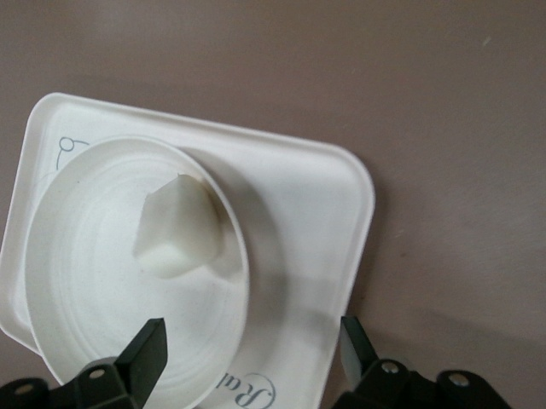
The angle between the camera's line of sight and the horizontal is 69 deg.
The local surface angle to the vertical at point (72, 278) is 89 deg.
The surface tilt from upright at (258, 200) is 88 deg.
